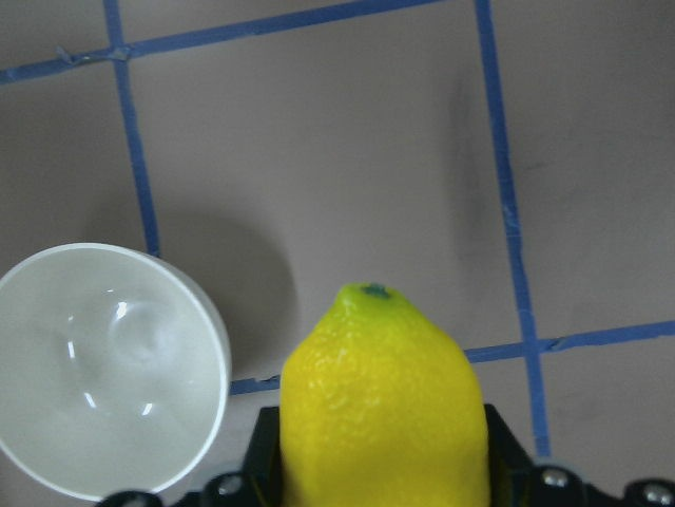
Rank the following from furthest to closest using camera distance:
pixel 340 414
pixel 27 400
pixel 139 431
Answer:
1. pixel 139 431
2. pixel 27 400
3. pixel 340 414

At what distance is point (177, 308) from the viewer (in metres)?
0.338

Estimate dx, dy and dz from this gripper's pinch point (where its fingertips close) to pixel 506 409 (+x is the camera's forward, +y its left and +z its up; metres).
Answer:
(0.176, -0.103, -0.049)

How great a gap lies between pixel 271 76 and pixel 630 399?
0.325 m

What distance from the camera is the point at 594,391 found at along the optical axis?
0.332 meters

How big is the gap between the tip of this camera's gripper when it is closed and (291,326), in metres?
0.186

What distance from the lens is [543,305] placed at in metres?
0.329

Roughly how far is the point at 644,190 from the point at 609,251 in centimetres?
4.5

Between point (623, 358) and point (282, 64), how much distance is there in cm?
30.1

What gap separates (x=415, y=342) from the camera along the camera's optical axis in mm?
121

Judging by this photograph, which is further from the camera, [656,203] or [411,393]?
[656,203]

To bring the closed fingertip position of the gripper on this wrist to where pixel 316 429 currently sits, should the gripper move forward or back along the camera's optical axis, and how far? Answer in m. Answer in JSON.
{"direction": "back", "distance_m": 0.045}

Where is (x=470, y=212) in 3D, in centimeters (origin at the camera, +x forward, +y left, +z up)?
(32.6, -8.7, 2.7)

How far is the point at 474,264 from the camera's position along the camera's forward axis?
1.079ft

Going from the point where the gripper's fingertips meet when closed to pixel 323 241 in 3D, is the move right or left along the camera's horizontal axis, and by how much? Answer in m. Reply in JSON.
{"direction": "left", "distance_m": 0.023}

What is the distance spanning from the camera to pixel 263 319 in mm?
342

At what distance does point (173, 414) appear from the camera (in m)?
0.335

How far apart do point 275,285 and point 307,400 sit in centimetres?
22.5

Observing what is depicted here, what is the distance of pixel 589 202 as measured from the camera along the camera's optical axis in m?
0.321

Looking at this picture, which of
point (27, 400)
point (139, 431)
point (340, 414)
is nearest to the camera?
point (340, 414)

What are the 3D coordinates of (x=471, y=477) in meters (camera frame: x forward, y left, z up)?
(0.118, -0.032, -0.054)

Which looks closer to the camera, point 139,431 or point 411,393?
point 411,393

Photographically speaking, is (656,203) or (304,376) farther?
(656,203)

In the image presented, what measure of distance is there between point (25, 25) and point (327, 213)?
24.2 centimetres

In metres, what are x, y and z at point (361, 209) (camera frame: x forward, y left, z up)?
(0.330, -0.014, 0.029)

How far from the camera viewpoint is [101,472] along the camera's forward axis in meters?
0.300

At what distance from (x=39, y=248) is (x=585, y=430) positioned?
1.319ft
